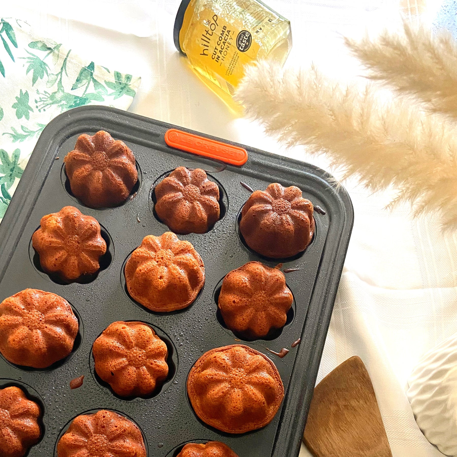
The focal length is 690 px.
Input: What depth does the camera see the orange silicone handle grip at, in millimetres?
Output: Around 617 millimeters
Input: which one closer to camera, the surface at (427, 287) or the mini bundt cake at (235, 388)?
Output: The mini bundt cake at (235, 388)
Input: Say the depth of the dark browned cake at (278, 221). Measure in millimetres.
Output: Around 576 millimeters
